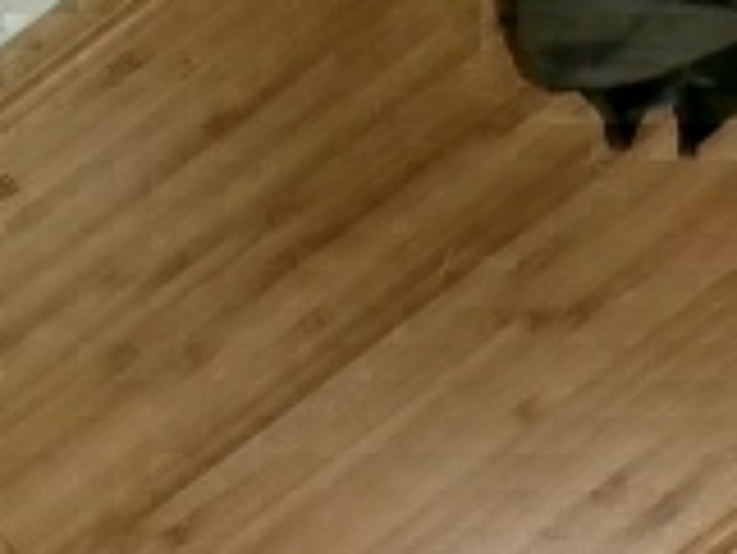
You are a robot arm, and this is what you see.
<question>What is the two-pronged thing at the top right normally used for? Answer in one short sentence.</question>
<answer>It looks like a gripper, which is used for grasping and picking things up.</answer>
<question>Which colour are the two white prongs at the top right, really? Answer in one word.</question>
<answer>Black</answer>
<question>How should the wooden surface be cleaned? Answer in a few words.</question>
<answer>Wipe it gently, don't soak it.</answer>
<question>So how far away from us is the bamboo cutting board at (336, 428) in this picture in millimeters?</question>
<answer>458 mm</answer>
